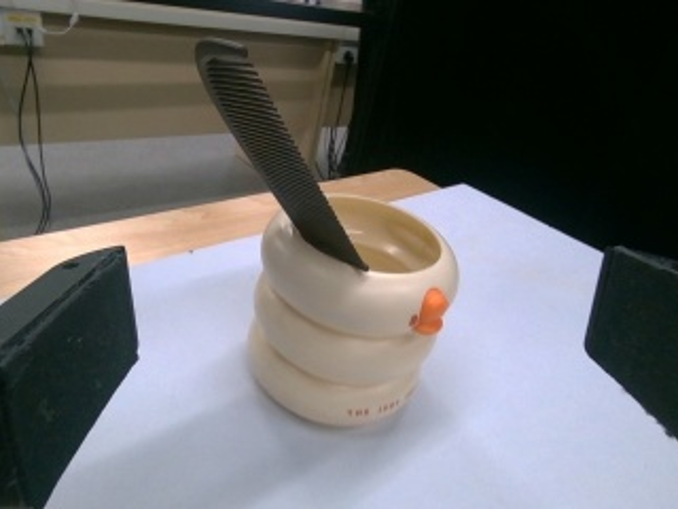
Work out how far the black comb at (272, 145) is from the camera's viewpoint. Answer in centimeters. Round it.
17
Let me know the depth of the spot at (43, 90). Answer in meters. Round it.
1.21
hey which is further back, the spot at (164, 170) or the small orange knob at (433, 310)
spot at (164, 170)
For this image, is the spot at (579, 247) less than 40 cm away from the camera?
Nope.
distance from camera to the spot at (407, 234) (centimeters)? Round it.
27
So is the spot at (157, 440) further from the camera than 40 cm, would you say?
Nope.
